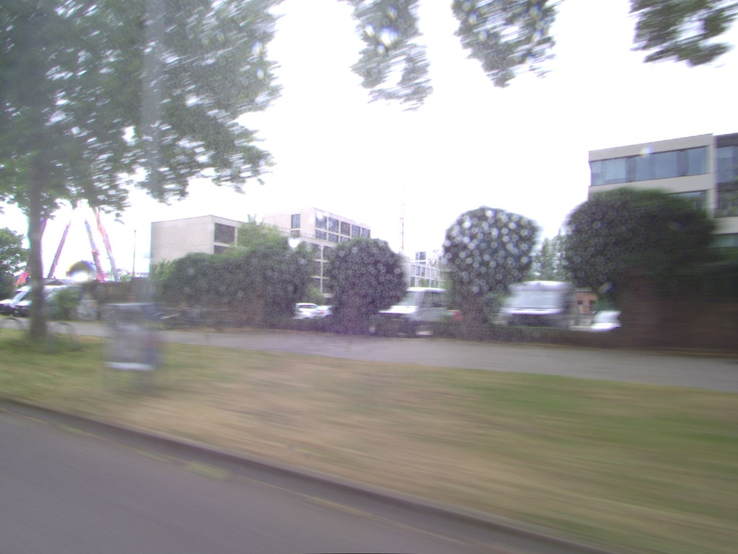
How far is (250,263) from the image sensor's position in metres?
19.7

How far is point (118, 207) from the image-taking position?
16294 mm

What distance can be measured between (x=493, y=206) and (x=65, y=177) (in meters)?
14.1

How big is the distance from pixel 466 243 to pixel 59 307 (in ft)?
82.6

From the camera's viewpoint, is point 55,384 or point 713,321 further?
point 713,321

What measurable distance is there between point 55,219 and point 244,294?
1694 cm

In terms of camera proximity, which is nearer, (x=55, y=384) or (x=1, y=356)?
(x=55, y=384)

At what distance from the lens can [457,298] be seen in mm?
15537

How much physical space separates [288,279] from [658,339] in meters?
13.4

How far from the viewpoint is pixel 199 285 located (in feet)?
71.2

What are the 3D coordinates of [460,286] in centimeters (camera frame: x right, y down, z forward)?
(310, 32, 1552)

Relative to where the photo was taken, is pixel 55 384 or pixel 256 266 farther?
pixel 256 266

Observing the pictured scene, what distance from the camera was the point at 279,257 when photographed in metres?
19.1

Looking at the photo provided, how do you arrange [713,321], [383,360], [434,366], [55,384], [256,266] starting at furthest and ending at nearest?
[256,266] > [713,321] > [383,360] > [434,366] > [55,384]

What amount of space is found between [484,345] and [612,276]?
13.3 feet

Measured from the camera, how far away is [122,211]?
16361mm

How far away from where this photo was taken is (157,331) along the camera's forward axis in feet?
21.4

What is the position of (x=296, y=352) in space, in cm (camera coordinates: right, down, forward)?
(-186, 186, 1155)

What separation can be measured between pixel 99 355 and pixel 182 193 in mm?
7291

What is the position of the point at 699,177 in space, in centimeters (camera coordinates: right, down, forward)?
(2893, -838, 4061)

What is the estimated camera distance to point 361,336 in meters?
16.5

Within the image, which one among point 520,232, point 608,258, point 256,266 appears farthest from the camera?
point 256,266

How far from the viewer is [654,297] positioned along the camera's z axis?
41.3 ft
